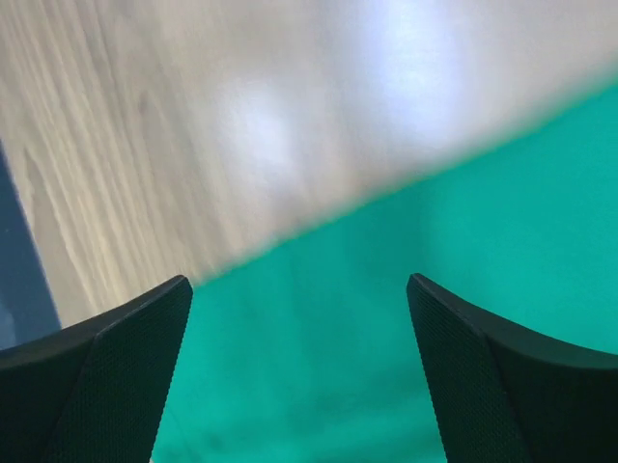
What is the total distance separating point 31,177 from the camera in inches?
9.30

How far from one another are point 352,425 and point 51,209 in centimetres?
22.6

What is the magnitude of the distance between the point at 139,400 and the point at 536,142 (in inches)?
7.47

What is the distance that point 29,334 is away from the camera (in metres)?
0.26

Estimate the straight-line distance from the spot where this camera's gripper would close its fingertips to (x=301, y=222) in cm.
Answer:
6.4

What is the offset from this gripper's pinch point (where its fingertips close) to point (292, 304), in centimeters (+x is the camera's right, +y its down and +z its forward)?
(-0.5, 1.9, 6.2)

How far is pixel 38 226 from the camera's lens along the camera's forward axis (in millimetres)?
241

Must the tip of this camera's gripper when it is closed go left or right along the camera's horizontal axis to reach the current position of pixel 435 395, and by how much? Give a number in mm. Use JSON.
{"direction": "right", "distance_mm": 44}

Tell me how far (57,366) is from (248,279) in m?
0.14

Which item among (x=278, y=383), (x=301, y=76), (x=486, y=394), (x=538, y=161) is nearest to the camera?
(x=486, y=394)

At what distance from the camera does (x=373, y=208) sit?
0.644 feet

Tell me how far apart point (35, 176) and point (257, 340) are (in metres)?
0.17

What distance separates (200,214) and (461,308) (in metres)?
0.16

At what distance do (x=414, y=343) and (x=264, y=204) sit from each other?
110 mm

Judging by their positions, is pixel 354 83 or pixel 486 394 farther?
pixel 354 83

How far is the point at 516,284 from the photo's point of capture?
18.5 centimetres

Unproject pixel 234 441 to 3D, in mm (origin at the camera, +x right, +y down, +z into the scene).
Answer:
(-48, 129, 236)

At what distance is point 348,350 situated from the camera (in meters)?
0.21

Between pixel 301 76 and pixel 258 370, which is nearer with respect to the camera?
pixel 301 76

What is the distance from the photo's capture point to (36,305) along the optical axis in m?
0.25

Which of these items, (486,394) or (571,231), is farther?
(571,231)

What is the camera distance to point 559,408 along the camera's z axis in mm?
58

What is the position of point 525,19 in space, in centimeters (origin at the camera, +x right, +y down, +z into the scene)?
(9.7, -9.7, 17.1)

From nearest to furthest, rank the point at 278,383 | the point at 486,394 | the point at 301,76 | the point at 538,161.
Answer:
the point at 486,394 → the point at 538,161 → the point at 301,76 → the point at 278,383

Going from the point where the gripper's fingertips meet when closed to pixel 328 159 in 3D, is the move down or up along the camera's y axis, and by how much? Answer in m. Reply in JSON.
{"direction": "up", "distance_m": 0.058}

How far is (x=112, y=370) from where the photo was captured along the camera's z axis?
3.66 inches

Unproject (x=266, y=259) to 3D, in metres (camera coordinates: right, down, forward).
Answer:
(-0.024, 0.014, 0.211)
